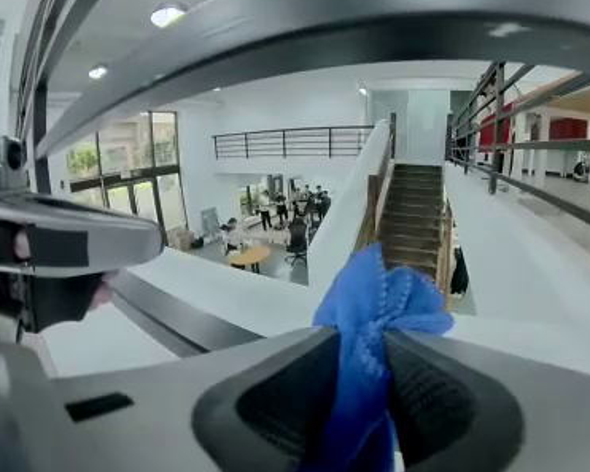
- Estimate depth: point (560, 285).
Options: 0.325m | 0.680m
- 0.325m
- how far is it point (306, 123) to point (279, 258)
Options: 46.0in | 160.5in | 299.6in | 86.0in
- 160.5in
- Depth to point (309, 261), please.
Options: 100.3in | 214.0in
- 100.3in
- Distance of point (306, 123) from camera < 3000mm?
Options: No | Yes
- No
